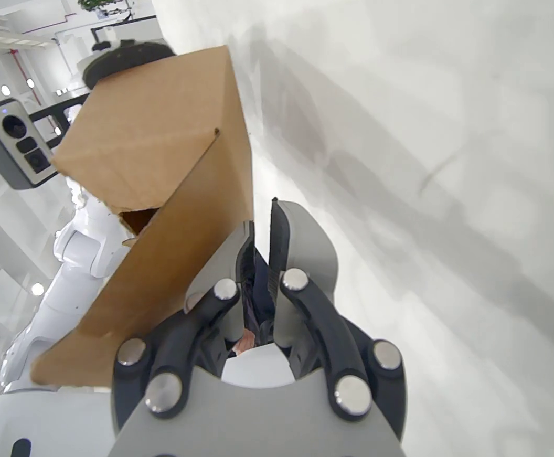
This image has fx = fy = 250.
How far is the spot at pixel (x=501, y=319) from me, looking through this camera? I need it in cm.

The distance from the camera to the spot at pixel (x=501, y=319) is 8.4 cm.

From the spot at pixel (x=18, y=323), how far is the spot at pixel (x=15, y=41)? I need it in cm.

The Euclidean distance from the spot at pixel (x=18, y=323) to the spot at pixel (x=15, y=41) measures 587.4 cm.

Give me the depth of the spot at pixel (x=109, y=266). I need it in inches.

The spot at pixel (x=109, y=266) lies at roughly 18.4 in from the camera.

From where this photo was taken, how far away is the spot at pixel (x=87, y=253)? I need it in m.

From the lens, the spot at pixel (x=87, y=253) is about 0.441 m away.

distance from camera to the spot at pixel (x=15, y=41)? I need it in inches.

The estimated depth of the spot at pixel (x=15, y=41) from the camera is 175.3 in.

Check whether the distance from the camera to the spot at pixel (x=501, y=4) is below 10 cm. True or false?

True.

